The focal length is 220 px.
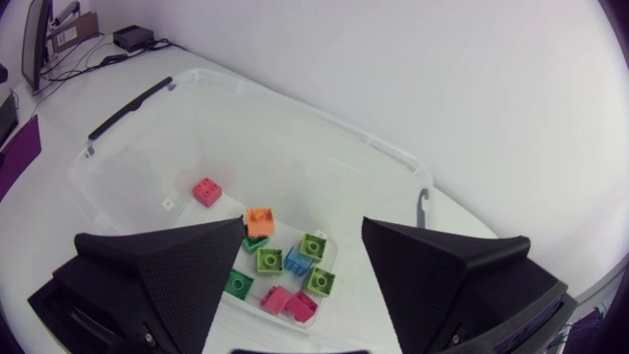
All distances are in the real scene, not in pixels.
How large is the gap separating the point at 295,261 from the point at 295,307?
0.06 meters

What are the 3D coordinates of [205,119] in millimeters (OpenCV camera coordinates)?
(-121, -56, 248)

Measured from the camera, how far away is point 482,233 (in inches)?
15.90

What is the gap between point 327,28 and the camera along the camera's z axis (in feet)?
1.28

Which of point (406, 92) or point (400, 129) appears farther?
point (400, 129)

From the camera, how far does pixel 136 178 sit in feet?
0.95

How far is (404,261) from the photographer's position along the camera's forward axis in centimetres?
6.8

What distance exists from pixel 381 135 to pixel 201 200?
0.39 meters

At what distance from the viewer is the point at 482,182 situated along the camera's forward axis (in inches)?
15.72

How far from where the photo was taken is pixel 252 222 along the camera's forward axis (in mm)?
261

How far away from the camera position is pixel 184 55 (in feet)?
1.94

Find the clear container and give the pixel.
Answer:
[294, 168]

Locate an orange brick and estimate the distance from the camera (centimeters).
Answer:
[259,220], 26.4 centimeters

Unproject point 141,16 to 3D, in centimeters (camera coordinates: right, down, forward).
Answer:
(-73.0, -66.3, 61.6)

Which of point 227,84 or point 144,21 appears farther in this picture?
point 144,21

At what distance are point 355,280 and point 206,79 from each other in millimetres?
321

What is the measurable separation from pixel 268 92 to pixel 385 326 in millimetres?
336

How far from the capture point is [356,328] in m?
0.23

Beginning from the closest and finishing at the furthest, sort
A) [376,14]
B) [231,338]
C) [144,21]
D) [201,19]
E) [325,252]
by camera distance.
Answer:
[231,338]
[325,252]
[376,14]
[201,19]
[144,21]
